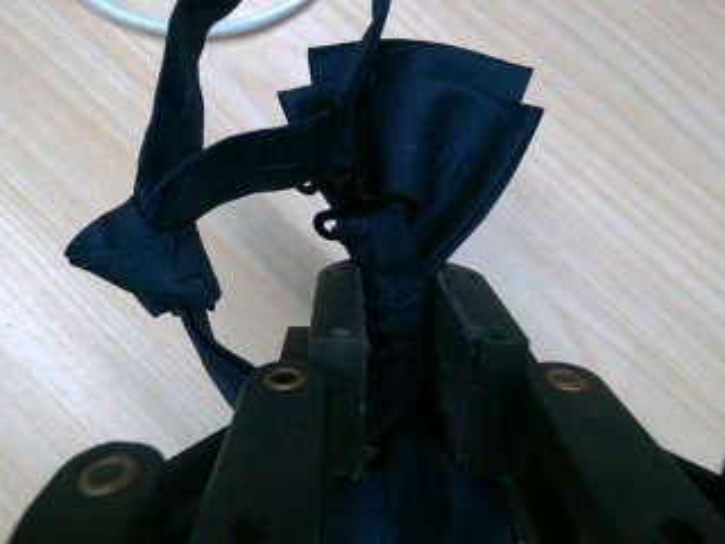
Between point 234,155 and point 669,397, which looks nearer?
point 234,155

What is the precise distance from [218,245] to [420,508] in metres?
0.124

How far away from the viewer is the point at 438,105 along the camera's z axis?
94mm

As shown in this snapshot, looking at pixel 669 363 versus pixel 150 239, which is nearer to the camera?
pixel 150 239

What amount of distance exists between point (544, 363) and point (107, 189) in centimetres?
16.8

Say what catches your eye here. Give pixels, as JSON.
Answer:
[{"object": "dark bow tie", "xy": [406, 125]}]

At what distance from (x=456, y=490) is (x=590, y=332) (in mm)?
127

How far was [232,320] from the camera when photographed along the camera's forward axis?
0.180 m

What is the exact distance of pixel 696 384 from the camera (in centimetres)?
19.7

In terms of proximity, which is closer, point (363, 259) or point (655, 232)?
point (363, 259)

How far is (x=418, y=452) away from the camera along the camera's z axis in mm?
95

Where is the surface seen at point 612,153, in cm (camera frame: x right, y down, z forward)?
(10.5, -5.0, 20.8)

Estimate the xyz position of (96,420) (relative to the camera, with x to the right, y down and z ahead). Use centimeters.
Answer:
(-9.3, 5.2, 16.8)

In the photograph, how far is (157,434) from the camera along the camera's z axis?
6.68 inches

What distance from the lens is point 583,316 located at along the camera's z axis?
196 millimetres

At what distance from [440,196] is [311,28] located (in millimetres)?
141

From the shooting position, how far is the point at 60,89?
7.31 inches

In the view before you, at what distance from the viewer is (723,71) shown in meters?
0.221
